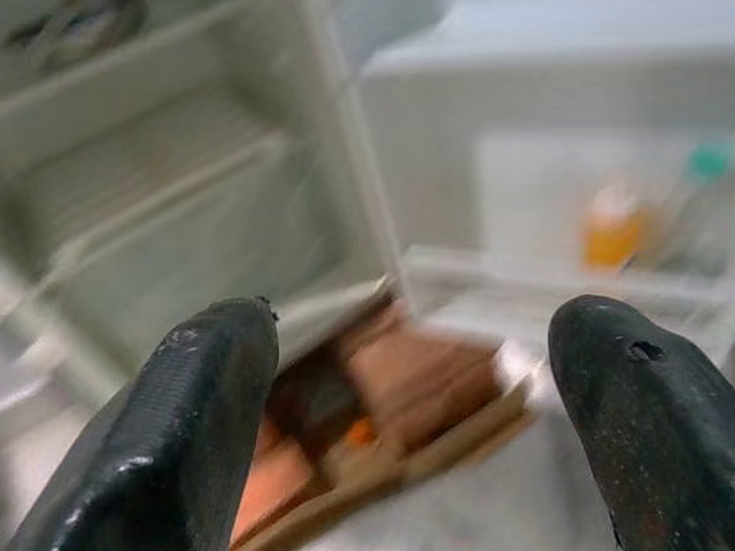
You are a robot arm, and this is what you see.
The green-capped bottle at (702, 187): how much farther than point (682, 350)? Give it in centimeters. Around 39.0 centimeters
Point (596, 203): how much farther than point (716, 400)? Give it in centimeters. Around 45.9 centimeters
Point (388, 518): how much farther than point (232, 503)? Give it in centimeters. Around 74.7 centimeters
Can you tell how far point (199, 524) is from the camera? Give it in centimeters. Around 6.6 centimeters
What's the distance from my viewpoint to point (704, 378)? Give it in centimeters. Around 6.6 centimeters
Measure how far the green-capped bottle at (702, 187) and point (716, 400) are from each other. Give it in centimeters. Around 47.7 centimeters
